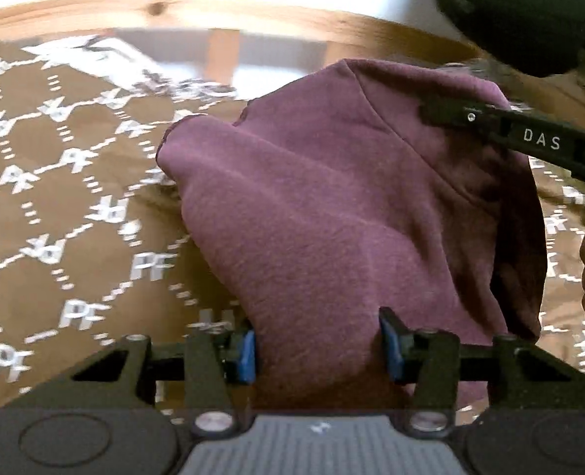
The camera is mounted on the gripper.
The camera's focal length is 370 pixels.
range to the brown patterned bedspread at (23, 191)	26.8cm.
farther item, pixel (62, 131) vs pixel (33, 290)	Pixel (62, 131).
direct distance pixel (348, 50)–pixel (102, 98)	38.6cm.
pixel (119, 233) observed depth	29.7cm.
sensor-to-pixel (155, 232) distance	30.5cm.
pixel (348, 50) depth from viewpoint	53.9cm.
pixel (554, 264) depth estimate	32.6cm.
